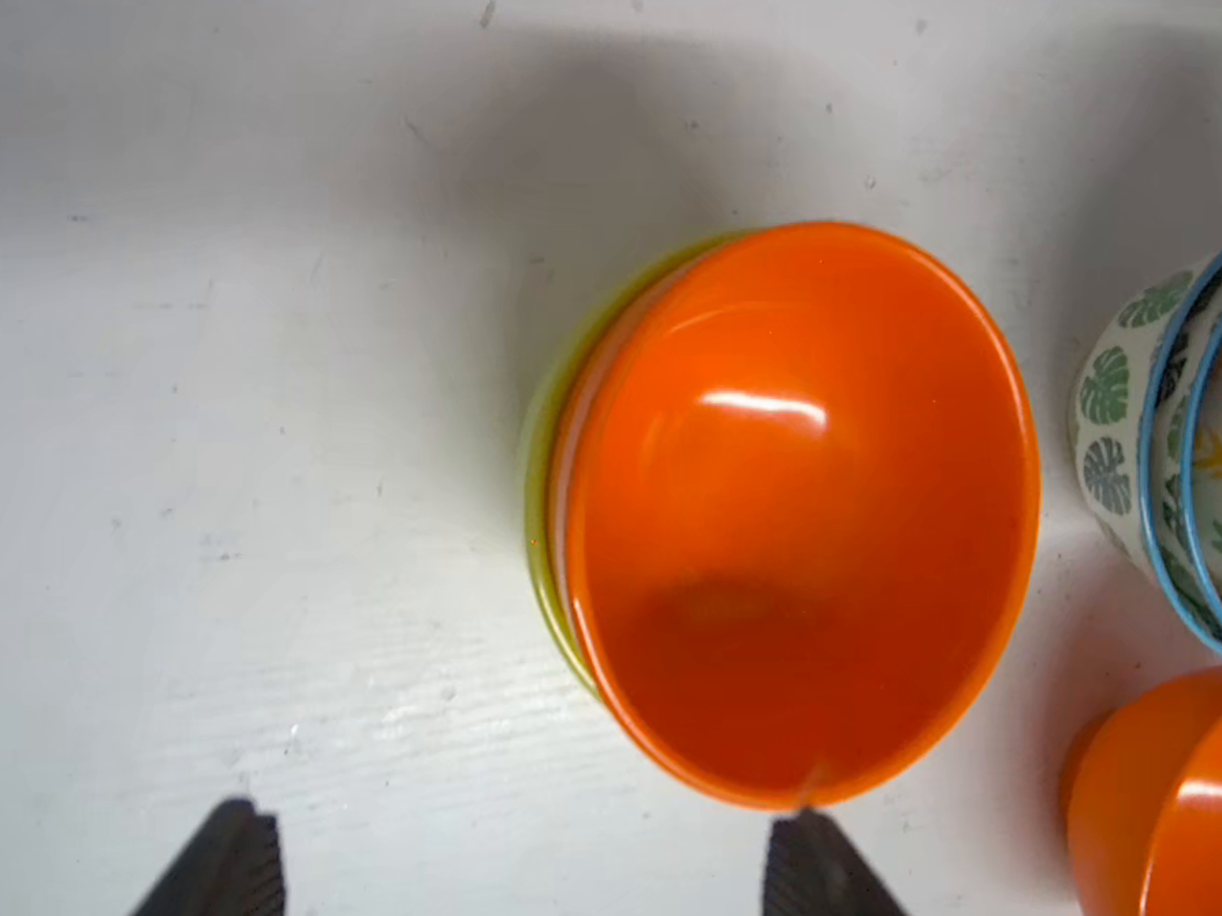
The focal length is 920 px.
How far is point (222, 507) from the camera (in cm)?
22.7
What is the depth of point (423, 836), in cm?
24.6
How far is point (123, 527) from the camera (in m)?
0.22
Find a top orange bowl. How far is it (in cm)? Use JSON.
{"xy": [798, 466], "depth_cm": 23.5}
